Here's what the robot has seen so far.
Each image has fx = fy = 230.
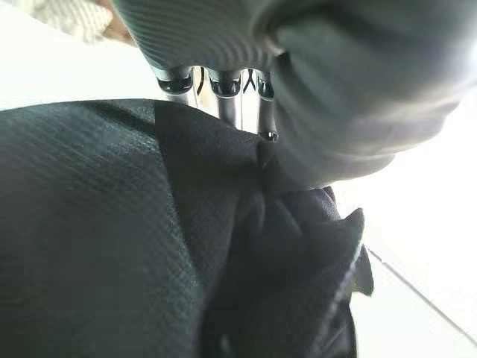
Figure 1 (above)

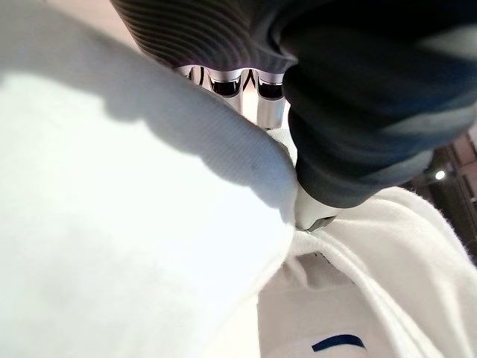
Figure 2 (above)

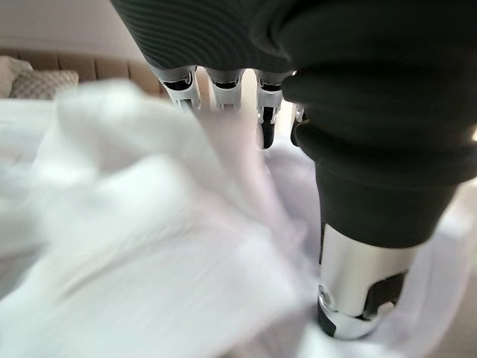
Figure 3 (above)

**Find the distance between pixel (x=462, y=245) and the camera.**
About 100 mm

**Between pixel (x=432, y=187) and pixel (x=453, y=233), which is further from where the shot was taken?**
Pixel (x=453, y=233)

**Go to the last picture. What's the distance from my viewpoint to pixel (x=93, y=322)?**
About 79 mm

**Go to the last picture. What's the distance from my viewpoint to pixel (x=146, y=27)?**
About 62 mm

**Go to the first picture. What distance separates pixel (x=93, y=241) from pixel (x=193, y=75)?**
About 75 mm

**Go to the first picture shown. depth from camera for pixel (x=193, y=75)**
About 100 mm

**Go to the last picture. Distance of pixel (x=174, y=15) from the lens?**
About 53 mm

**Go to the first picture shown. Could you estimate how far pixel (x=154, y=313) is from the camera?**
About 65 mm

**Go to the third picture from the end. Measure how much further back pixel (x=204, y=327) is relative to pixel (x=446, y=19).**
About 40 mm

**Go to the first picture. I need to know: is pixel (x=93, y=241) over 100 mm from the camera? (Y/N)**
N

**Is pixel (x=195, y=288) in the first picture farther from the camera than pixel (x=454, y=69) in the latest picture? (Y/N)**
Y

